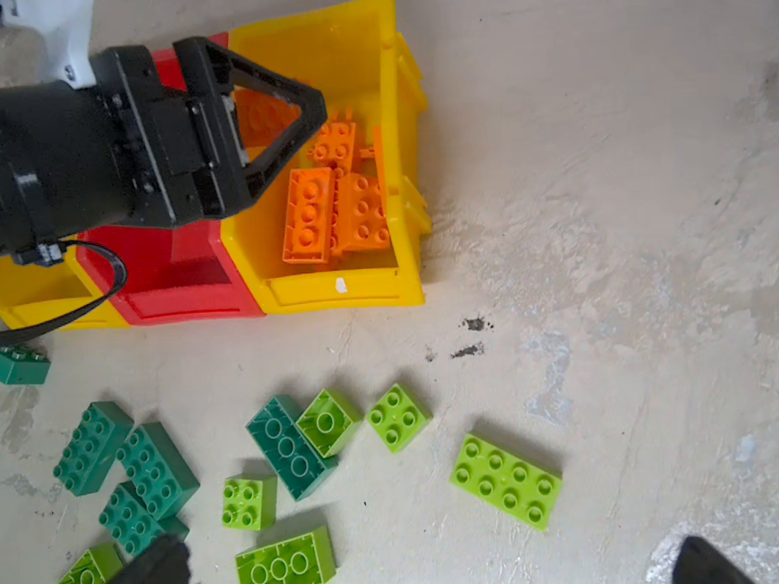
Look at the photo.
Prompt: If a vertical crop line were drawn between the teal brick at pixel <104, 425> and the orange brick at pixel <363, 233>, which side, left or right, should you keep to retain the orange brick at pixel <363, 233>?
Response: right

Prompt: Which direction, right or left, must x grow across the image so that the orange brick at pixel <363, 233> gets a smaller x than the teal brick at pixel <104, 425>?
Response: left

